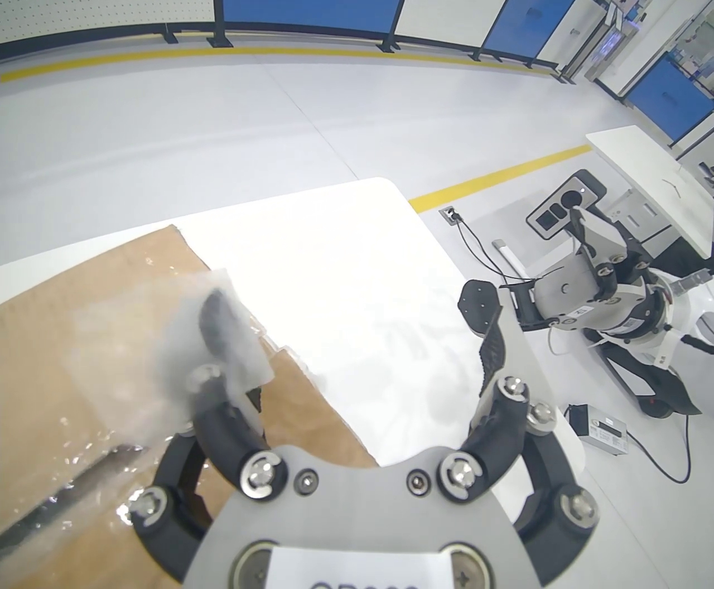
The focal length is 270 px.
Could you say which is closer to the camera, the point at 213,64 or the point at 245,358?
the point at 245,358

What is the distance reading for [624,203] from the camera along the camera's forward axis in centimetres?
93.3

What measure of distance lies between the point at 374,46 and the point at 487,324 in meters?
2.967

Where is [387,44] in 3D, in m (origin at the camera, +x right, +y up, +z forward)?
(0.208, 2.197, 2.226)

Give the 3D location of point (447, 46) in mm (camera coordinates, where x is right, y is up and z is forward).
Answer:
(852, 2528, 2558)

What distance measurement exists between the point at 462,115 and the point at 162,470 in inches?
105.37

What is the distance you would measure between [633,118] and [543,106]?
2.710 m

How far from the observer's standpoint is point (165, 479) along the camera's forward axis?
0.069 meters

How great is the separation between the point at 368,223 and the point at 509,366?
1.313ft

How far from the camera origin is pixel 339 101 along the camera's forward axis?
1704 mm

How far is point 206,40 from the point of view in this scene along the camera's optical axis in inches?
62.80

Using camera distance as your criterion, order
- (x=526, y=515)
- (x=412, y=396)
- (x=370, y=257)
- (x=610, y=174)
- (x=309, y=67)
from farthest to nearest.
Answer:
(x=610, y=174), (x=309, y=67), (x=370, y=257), (x=412, y=396), (x=526, y=515)

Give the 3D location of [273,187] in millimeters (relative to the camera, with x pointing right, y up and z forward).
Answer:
(-421, 504, 1233)

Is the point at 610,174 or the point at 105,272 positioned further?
the point at 610,174

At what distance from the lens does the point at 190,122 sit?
1.263m

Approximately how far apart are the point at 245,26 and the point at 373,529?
8.334 feet

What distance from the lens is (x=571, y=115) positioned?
3.048m

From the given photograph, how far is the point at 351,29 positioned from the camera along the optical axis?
1.990m

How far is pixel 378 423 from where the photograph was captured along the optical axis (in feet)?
1.059

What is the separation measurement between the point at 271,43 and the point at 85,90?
1218mm

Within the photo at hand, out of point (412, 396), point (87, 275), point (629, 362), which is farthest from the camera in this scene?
point (629, 362)

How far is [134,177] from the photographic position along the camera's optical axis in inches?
41.16

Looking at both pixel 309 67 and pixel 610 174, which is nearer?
pixel 309 67
